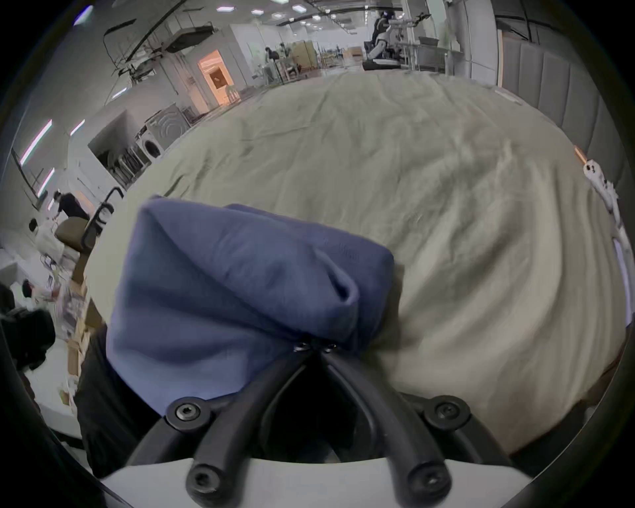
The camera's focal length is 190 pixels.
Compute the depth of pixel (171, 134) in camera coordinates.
1.66 m
